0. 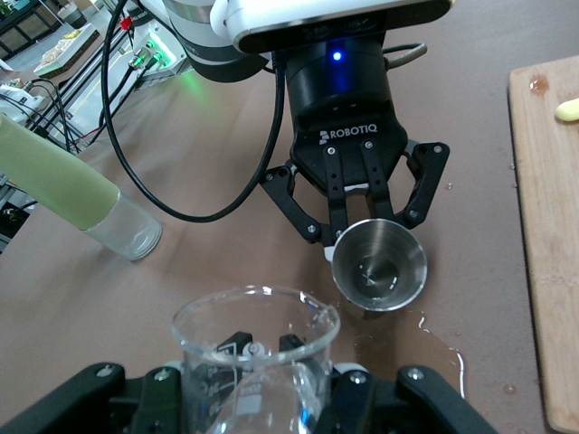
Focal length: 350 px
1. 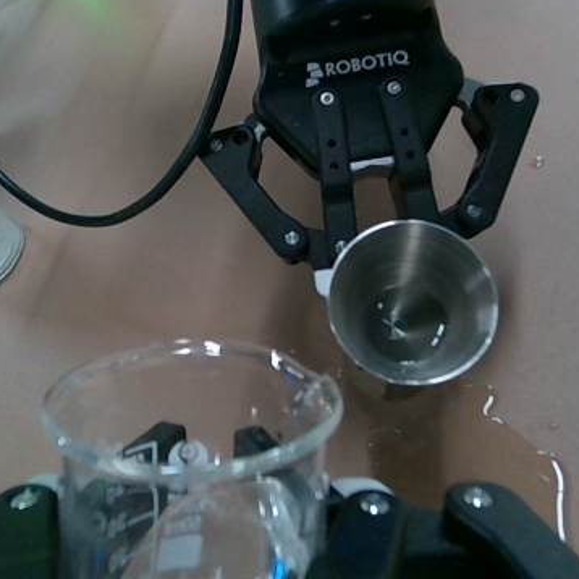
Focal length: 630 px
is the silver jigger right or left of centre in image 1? right
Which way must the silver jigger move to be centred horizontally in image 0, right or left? left
